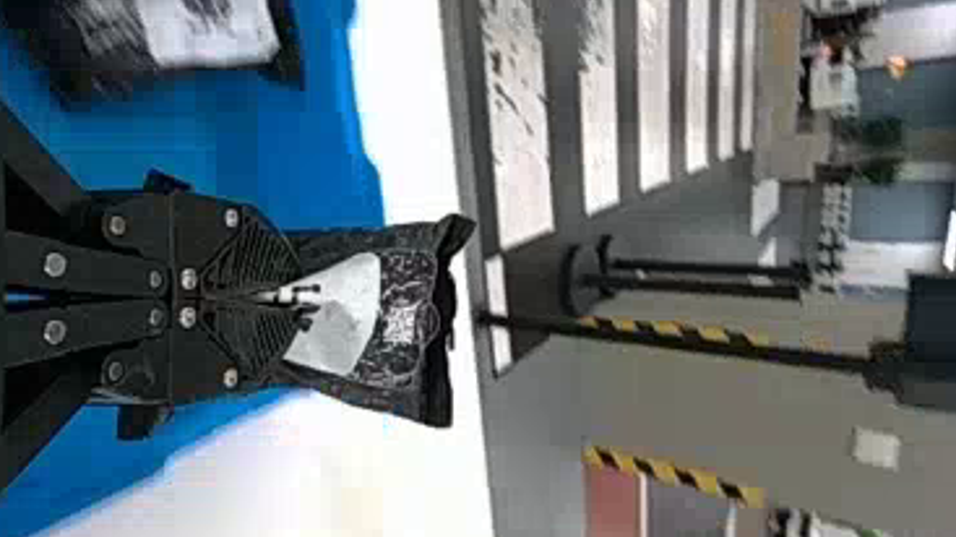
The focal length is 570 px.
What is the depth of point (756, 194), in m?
6.163
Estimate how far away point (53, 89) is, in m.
0.267
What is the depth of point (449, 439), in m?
0.555
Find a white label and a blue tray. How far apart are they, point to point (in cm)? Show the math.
White label: at (207, 22), depth ≈ 28.4 cm
Blue tray: at (259, 139), depth ≈ 34.9 cm
Offset in the image plane ≈ 4.1 cm
Depth offset = 34.9 − 28.4 = 6.5 cm
Total distance = √(offset in the image plane² + depth offset²) = √(4.1² + 6.5²) = 7.7 cm
